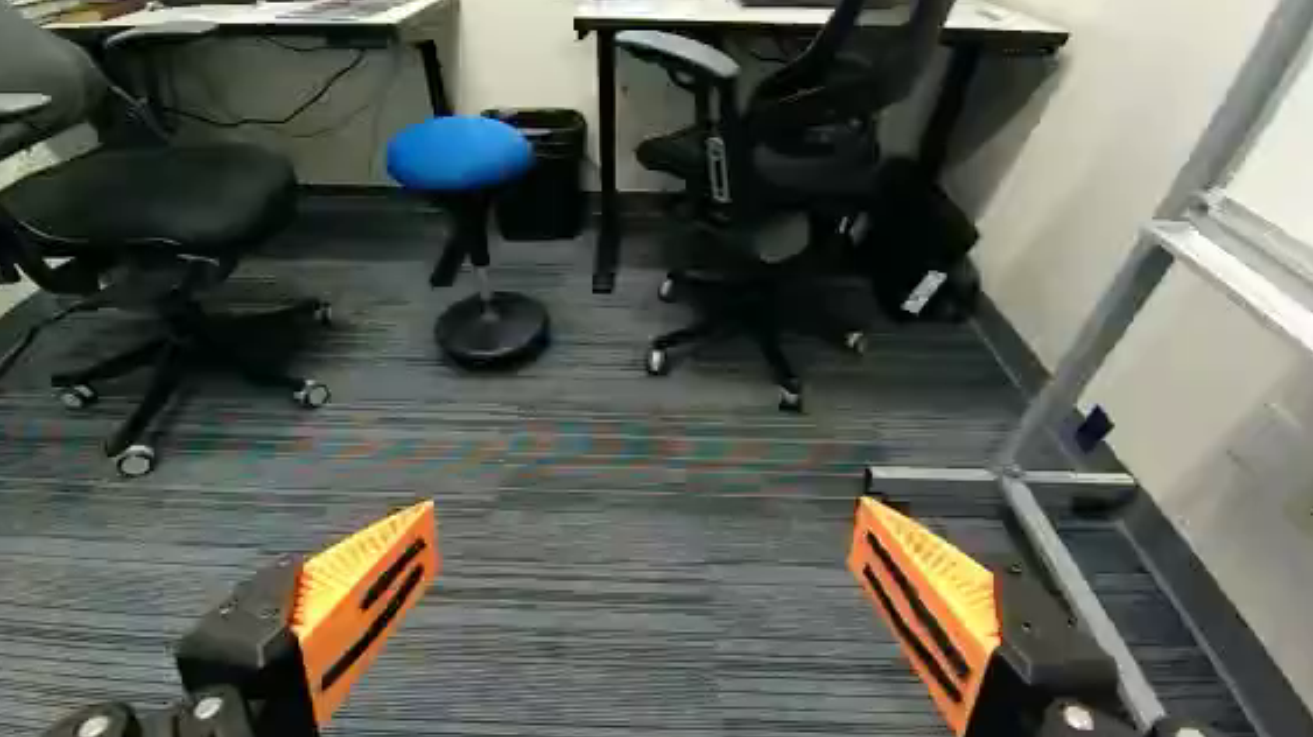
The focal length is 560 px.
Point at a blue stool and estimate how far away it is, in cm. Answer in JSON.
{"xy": [453, 162], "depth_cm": 116.1}
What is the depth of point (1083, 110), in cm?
131.2
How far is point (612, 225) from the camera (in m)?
2.006
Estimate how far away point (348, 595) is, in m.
0.138
